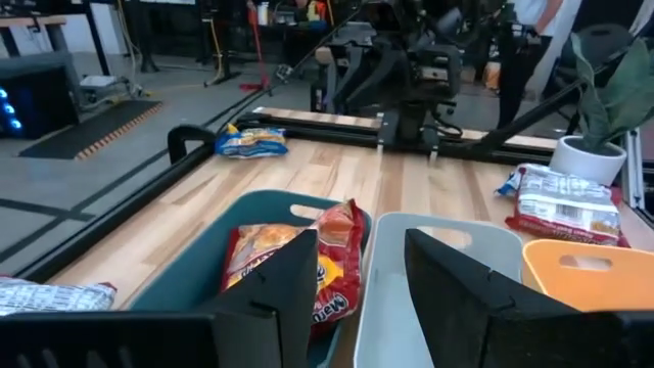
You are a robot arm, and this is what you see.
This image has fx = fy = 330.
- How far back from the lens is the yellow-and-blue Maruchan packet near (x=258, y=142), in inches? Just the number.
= 23.9
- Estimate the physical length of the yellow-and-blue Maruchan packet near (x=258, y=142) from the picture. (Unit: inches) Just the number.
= 5.0
